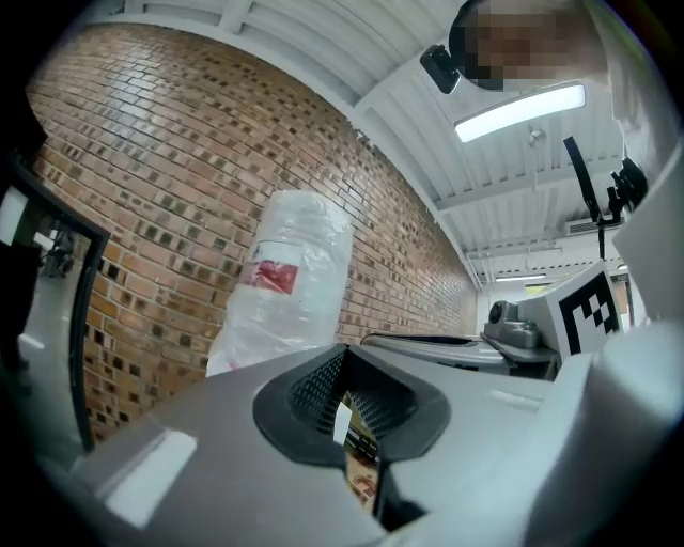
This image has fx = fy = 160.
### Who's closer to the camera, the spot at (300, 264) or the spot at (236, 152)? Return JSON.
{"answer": "spot at (300, 264)"}

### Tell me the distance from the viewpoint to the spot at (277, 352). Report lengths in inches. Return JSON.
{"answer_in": 9.7}

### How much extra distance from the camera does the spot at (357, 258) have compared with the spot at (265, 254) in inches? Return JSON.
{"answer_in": 24.0}

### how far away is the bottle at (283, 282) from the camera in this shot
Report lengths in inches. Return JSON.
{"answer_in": 10.8}

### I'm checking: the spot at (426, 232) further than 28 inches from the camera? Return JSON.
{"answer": true}

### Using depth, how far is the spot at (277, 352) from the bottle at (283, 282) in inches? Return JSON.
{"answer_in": 4.8}

